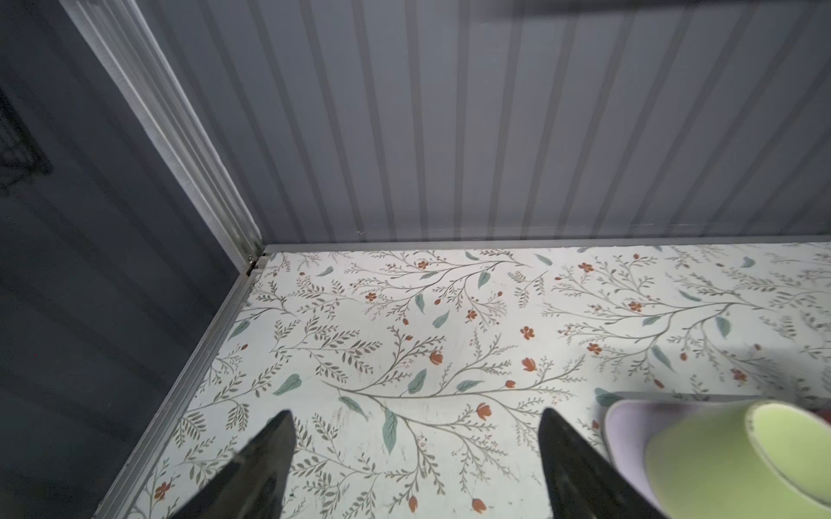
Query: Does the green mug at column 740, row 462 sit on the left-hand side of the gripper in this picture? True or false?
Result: False.
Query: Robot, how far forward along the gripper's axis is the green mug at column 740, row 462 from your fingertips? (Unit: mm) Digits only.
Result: 46
